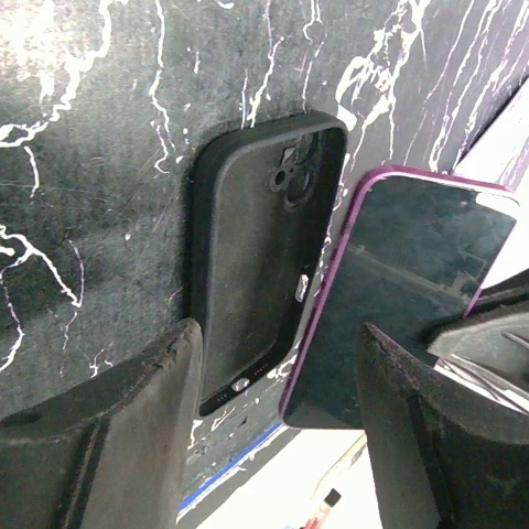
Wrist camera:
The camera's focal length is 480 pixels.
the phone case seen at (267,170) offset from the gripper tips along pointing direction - 6.4 cm
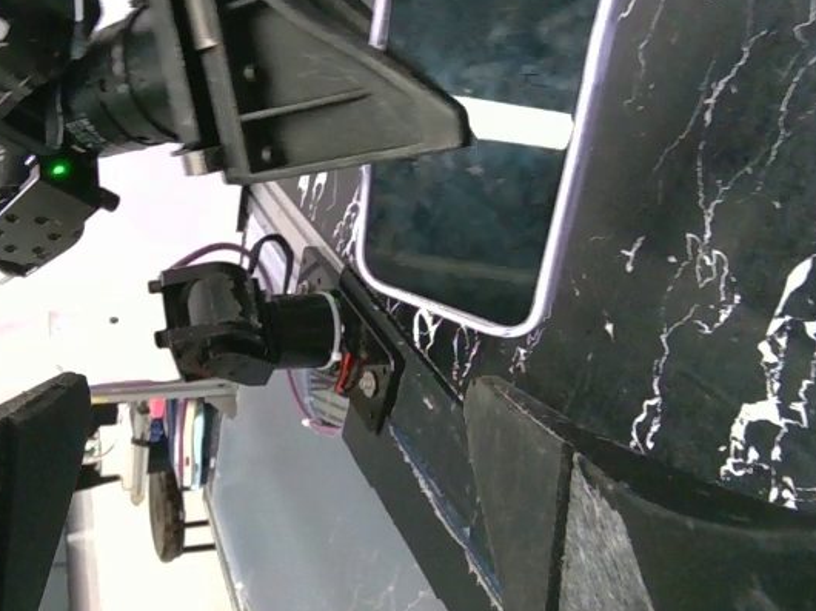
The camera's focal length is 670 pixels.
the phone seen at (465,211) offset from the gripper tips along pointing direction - 8.5 cm
